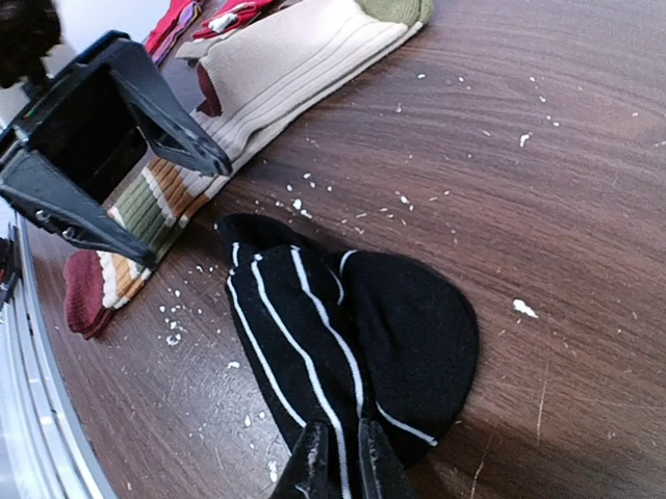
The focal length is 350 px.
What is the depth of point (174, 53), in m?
0.371
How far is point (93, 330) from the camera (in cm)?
18.3
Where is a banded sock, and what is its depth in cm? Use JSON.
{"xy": [352, 335], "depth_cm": 9.9}
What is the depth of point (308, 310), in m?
0.097
